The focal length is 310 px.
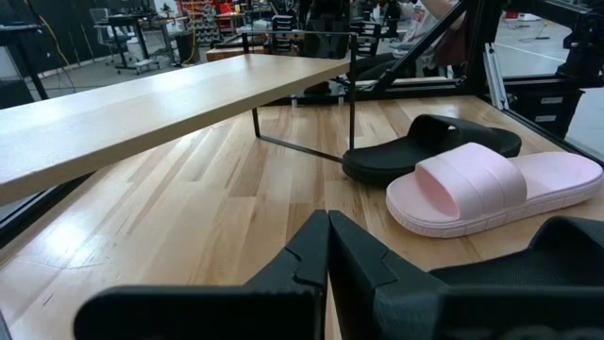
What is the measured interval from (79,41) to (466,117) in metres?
5.249

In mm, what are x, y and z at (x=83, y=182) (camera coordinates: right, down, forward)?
(-336, 15, 461)

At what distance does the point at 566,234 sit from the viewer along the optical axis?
231 millimetres

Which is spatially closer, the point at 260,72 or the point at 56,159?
the point at 56,159

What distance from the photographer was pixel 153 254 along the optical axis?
0.318 m

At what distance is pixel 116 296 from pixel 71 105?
0.329 meters

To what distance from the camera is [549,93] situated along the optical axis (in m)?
0.695

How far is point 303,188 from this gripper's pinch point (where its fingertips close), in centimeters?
30.0

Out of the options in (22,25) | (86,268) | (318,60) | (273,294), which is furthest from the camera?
(22,25)

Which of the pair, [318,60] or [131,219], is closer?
[131,219]

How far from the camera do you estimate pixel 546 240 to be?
0.245m

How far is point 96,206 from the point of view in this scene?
40.3cm

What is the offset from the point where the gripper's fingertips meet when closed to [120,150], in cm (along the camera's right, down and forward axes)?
(-13.1, -3.4, 9.0)

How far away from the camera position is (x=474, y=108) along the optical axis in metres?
0.636

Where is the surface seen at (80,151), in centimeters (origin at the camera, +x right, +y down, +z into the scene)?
(-13.9, -1.3, 18.9)

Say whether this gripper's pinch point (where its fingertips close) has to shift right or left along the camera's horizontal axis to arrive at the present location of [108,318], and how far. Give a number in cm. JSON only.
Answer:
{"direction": "left", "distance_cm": 3.3}

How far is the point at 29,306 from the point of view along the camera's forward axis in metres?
0.269

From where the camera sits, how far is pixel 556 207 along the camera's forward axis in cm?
33.0

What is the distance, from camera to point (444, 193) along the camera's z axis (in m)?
0.317

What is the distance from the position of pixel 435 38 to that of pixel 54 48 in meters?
4.884

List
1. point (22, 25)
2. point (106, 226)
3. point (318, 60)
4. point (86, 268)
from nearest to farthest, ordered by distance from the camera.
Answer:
point (86, 268)
point (106, 226)
point (318, 60)
point (22, 25)

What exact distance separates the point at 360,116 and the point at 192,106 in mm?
436

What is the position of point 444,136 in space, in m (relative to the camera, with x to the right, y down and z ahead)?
(0.190, -0.049, 0.413)

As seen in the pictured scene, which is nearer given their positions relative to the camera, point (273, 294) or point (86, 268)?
point (273, 294)

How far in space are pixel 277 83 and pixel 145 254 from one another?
0.225m

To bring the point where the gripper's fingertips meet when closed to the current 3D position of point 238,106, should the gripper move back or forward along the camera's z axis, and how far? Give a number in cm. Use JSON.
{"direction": "forward", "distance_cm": 16.0}

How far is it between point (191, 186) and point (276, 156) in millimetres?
142
